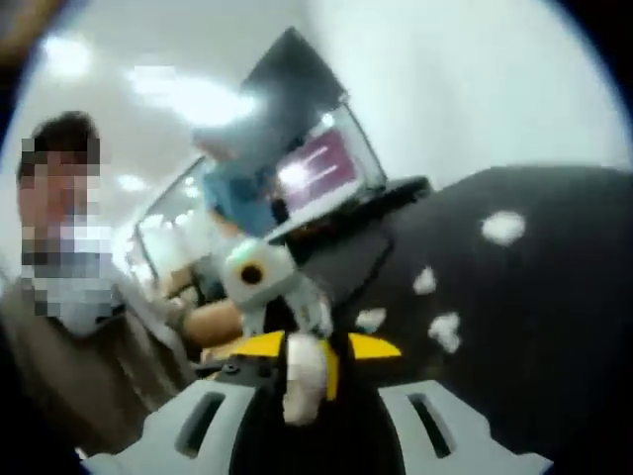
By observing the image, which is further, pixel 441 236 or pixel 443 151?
pixel 443 151

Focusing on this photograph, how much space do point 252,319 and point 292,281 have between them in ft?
0.20

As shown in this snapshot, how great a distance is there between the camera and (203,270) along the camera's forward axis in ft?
6.99

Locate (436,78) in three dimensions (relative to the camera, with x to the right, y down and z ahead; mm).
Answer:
(447, -600, 518)

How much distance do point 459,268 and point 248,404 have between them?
234 millimetres

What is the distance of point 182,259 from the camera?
3.10m

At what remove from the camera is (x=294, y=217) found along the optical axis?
0.86 meters

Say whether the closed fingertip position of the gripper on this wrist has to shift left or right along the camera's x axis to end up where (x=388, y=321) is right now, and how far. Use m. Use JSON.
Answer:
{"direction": "right", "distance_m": 0.059}

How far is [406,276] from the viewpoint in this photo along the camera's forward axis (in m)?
0.25

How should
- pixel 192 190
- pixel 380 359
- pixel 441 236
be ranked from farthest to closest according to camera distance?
pixel 192 190 > pixel 441 236 > pixel 380 359

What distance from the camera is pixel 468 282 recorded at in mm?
166

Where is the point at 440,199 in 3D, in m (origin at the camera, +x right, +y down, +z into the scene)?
(0.330, -0.105, 0.487)

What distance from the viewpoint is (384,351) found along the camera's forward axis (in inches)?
3.14

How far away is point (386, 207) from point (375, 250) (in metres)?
0.90

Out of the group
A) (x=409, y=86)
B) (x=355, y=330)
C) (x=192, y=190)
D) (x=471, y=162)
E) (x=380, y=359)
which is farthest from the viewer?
(x=192, y=190)

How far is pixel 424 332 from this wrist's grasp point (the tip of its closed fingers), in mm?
84

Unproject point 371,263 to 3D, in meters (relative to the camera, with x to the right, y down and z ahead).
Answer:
(0.091, 0.042, 0.346)

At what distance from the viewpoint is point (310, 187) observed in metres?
0.82

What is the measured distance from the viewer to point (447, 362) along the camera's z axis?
0.348 feet

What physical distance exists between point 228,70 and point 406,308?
2.67 meters

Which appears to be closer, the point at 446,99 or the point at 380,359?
the point at 380,359

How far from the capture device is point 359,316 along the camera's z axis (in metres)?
0.21

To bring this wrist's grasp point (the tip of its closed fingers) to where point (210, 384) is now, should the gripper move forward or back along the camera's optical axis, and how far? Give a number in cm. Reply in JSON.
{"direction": "back", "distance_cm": 7.2}

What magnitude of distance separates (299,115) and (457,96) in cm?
57.7

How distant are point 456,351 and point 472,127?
765 mm

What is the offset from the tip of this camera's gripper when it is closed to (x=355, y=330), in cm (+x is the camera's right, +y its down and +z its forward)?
(2.8, 3.9, 7.3)
